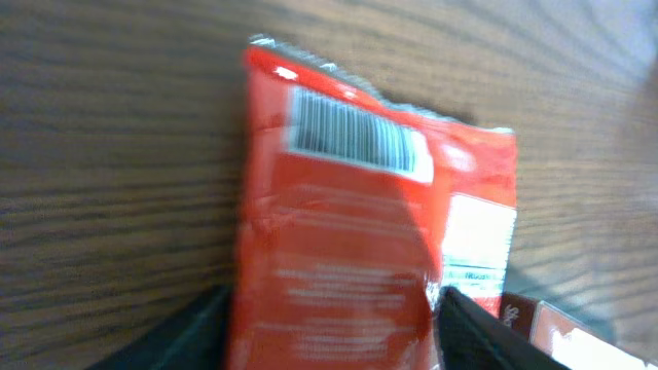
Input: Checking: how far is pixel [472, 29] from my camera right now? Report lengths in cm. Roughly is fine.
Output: approximately 16 cm
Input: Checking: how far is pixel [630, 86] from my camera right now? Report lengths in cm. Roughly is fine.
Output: approximately 25 cm
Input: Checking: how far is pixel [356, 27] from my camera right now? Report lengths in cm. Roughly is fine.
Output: approximately 13 cm
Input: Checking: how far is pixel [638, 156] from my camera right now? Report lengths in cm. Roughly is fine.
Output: approximately 25 cm
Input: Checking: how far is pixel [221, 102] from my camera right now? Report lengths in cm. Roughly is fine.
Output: approximately 10 cm
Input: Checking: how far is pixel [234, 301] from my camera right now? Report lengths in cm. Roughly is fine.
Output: approximately 9 cm
